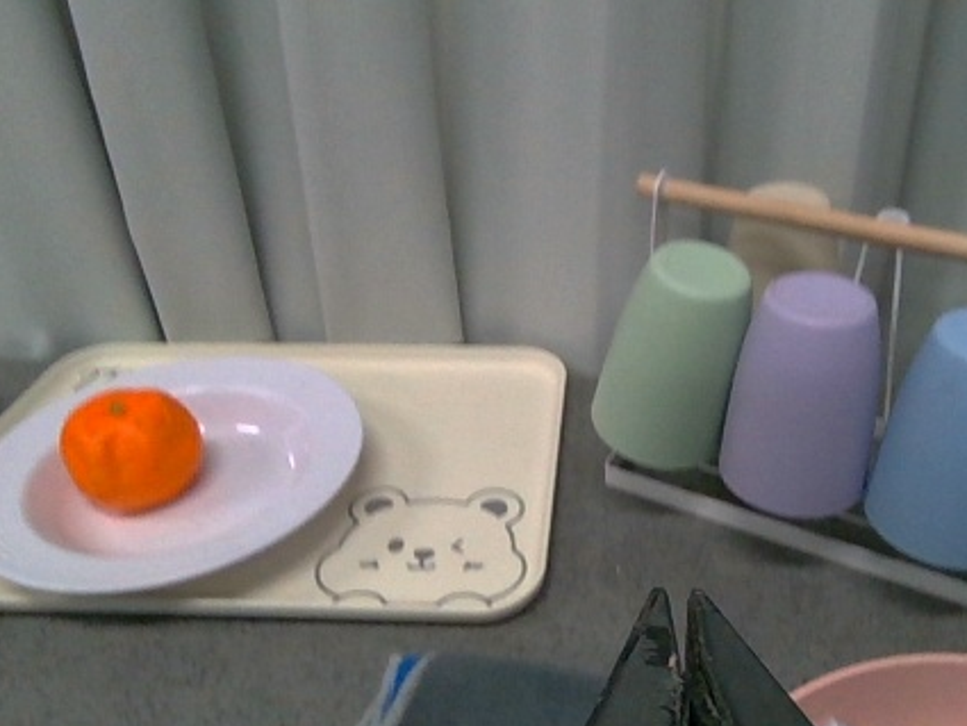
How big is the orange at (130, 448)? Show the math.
Physical size ~ 7.1 cm
Edge pixels: (130, 390), (130, 513)
Size in pixels = 513 - 390 = 123 px
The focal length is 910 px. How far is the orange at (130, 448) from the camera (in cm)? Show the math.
Depth = focal length * physical size / size in pixels = 910 * 7.1 / 123 = 52.5 cm
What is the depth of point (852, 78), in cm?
54.9
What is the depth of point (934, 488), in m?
0.408
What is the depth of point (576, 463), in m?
0.582
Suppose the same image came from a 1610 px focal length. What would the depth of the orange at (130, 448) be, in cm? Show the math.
Depth = focal length * physical size / size in pixels = 1610 * 7.1 / 123 = 92.9 cm
